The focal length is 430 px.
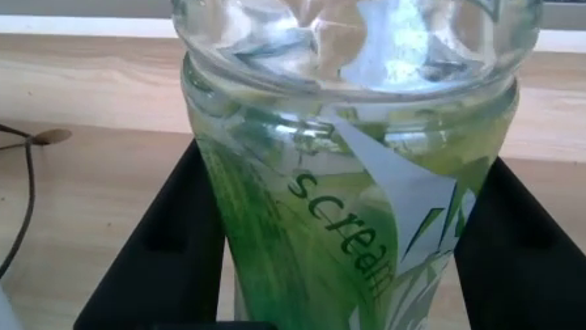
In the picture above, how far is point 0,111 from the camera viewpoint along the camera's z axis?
619 mm

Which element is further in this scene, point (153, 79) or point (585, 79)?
point (153, 79)

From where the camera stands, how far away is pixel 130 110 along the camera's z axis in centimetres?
56.7

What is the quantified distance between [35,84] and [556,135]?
640 millimetres

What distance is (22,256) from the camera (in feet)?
1.230

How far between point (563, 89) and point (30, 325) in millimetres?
495

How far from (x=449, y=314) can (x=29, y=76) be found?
0.581 metres

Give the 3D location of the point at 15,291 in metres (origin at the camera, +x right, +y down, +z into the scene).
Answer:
(-0.213, 0.096, 0.343)

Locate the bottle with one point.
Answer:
(357, 125)

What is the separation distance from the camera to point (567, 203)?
15.73 inches

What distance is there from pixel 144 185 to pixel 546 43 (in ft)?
1.299

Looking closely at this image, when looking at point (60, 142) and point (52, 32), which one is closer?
point (52, 32)

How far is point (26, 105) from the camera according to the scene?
60.5 cm

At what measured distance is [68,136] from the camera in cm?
57.0

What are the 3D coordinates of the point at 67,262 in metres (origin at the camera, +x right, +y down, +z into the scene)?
(-0.186, 0.080, 0.367)

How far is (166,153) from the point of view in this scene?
51.6 cm

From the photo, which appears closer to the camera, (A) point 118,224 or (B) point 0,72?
(A) point 118,224

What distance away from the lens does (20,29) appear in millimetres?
433
